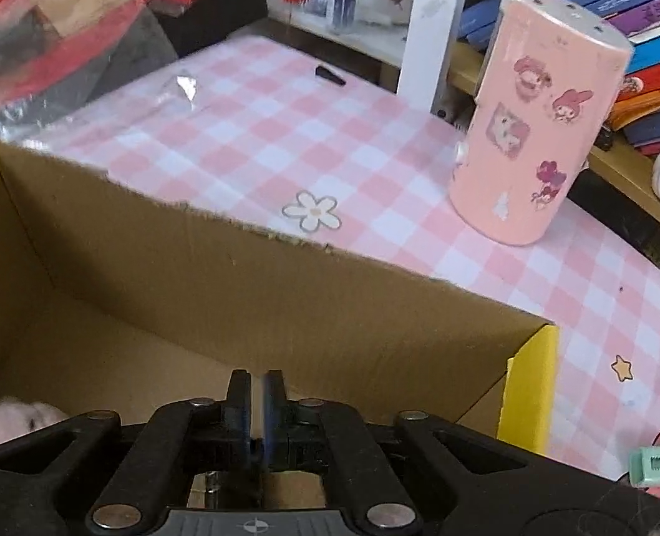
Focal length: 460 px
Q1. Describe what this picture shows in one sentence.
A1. A black two-fingered gripper is held over an open brown box on a pink and white checked surface, with a pink cylindrical container decorated with cartoon characters standing behind it.

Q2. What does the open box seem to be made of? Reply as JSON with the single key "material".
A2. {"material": "cardboard"}

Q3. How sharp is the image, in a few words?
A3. Slightly soft, but mostly clear

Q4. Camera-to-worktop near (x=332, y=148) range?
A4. That's 356 mm.

